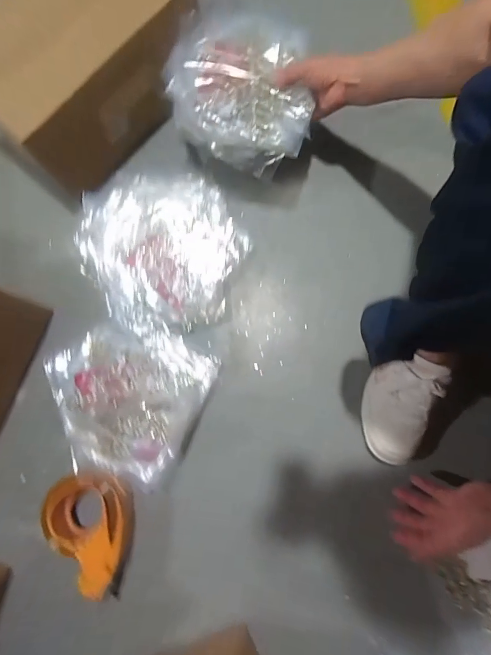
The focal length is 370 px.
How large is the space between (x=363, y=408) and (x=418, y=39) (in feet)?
1.445

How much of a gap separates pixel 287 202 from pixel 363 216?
13.8cm

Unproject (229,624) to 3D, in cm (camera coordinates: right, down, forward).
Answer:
(-2.2, 43.1, 53.7)

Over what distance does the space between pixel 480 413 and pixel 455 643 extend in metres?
0.320

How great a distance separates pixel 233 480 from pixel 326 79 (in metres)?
0.597

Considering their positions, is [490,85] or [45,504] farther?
[45,504]

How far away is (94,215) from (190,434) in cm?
38.3

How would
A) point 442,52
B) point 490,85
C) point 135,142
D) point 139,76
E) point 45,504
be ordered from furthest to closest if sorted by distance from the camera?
point 135,142
point 139,76
point 45,504
point 442,52
point 490,85

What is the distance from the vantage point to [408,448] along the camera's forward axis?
51.4 centimetres

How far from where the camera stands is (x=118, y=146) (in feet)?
2.133

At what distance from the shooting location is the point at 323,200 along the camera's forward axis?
65.6 centimetres

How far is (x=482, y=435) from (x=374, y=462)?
7.27 inches

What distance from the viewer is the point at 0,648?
0.513 meters

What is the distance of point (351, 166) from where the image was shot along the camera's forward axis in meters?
0.639

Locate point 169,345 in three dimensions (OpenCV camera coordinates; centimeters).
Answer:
(-11.7, 2.8, 57.6)

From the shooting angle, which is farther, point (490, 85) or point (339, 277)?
point (339, 277)

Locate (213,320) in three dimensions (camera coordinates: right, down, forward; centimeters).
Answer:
(-5.1, -1.2, 60.8)

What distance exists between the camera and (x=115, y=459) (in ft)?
1.718

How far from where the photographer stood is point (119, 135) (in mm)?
635

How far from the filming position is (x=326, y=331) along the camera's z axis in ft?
2.041

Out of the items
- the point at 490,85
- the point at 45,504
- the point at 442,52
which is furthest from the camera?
the point at 45,504

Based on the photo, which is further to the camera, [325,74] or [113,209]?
[113,209]

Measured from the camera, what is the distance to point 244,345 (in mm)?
610
